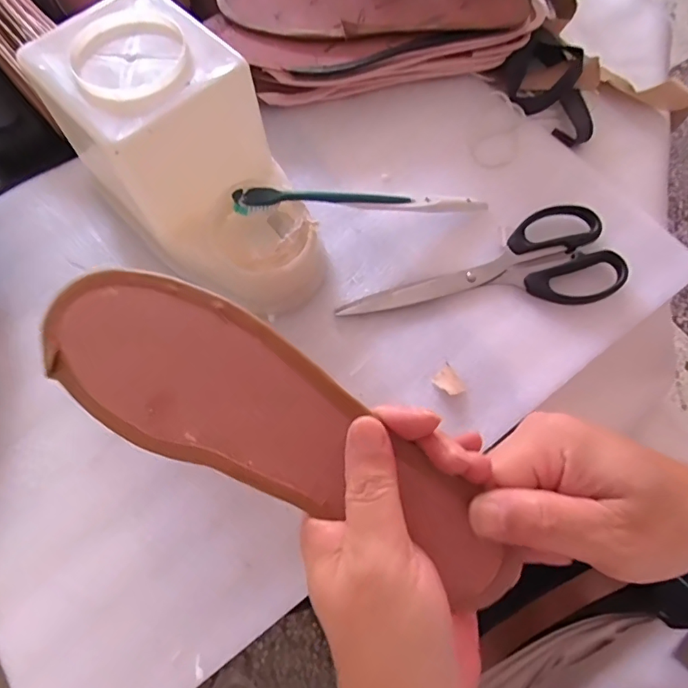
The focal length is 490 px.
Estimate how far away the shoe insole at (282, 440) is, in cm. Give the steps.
Edges: (48, 310), (521, 555)
Real size ≈ 25.1 cm
Size in pixels = sqrt((521 - 48)^2 + (555 - 310)^2) = 533 px
Distance = focal length * real size / size in pixels = 490 * 25.1 / 533 = 23.1 cm
